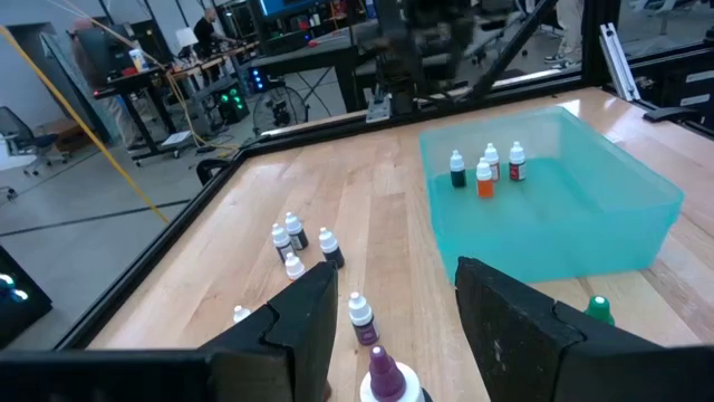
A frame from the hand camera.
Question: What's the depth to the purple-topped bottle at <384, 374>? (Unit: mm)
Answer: That's 145 mm.

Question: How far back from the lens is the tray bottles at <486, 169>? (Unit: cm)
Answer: That's 42.2 cm.

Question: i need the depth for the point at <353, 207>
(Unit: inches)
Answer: 19.8 in, roughly.

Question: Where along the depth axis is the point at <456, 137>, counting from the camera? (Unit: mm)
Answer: 488 mm.

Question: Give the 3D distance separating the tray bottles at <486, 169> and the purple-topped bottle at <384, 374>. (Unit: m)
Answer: I get 0.329 m.

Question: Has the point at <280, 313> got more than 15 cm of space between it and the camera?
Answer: nope

